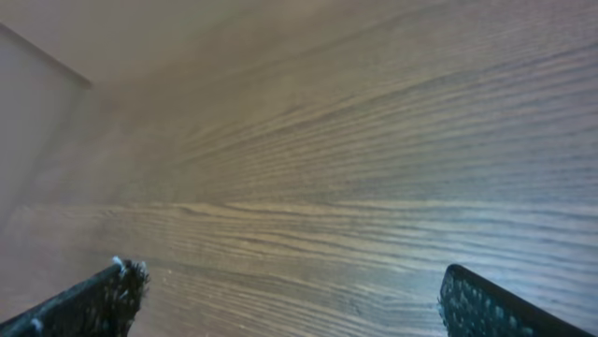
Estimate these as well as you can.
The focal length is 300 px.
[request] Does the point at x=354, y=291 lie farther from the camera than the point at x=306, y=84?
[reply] no
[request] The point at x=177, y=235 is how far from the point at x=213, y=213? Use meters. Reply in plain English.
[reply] 0.059 m
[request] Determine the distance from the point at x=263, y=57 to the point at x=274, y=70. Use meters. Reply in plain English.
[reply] Approximately 0.044 m.
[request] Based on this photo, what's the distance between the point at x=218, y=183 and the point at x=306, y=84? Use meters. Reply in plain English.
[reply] ~0.161 m
